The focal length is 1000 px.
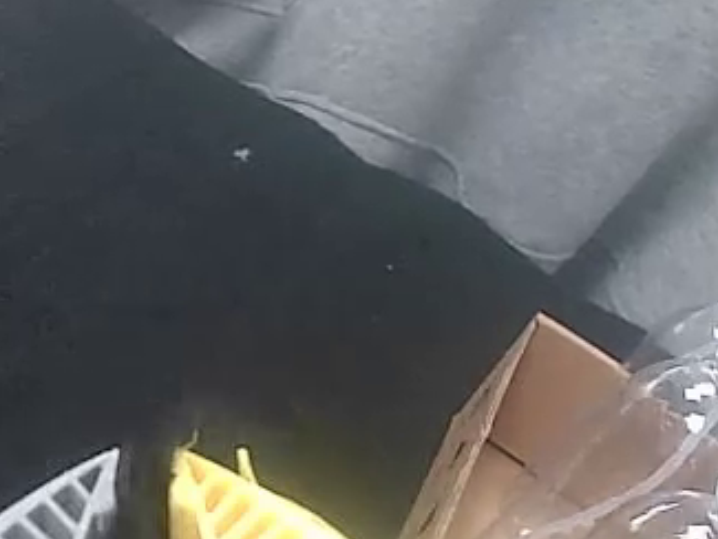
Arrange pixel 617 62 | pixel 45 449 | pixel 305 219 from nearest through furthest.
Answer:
pixel 45 449 → pixel 305 219 → pixel 617 62

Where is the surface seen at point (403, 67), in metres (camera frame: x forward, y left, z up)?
(0.641, -0.027, 0.127)

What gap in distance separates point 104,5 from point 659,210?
396mm

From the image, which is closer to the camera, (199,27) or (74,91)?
(74,91)

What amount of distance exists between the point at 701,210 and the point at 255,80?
29.7cm

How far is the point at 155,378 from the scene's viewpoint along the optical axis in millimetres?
291

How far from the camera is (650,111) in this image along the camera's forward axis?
24.72 inches

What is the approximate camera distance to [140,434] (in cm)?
27.3

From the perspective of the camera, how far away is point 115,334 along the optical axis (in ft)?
0.970

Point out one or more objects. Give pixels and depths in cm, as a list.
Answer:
- box [480,436]: 26.5 cm

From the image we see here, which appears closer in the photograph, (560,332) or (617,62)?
(560,332)

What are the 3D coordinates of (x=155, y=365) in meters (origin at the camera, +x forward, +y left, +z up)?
(0.295, 0.061, -0.029)

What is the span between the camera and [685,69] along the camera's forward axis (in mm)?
611

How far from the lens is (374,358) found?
0.349m

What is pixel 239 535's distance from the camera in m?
0.116

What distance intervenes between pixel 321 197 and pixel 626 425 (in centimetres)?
17.7

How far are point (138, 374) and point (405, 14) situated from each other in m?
0.399

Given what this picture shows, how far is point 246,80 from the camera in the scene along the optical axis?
0.675 meters
